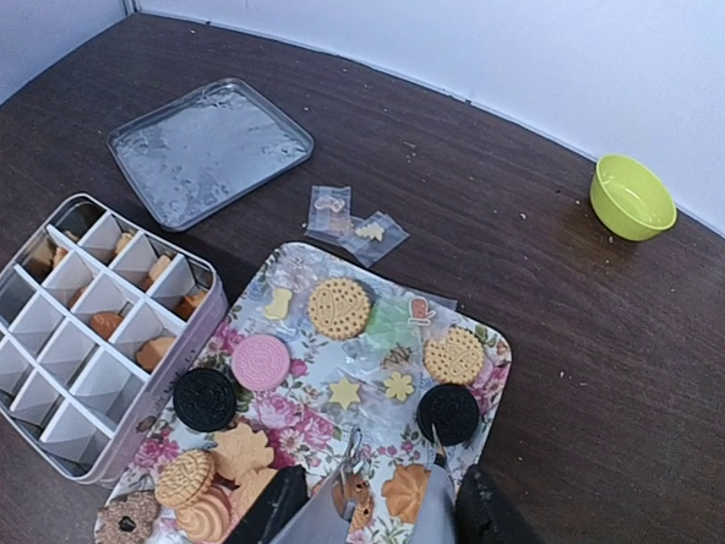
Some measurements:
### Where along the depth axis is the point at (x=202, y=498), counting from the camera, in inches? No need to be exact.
9

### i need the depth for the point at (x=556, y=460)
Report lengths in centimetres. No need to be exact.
28

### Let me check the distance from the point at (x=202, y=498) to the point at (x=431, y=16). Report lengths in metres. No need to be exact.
0.57

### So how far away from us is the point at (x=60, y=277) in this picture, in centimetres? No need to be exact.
27

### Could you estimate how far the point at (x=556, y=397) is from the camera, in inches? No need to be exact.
12

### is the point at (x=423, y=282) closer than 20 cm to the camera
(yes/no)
No

